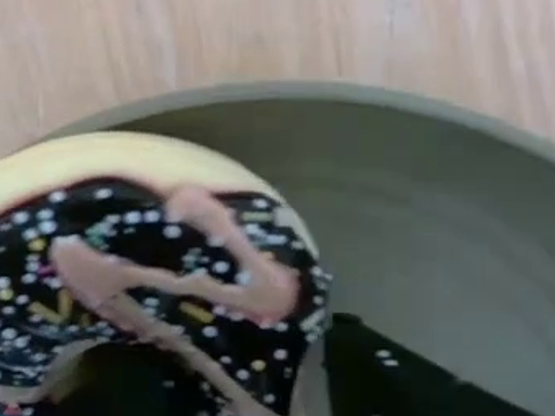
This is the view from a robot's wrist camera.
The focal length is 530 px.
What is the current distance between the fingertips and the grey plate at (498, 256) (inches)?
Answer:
roughly 2.0 in
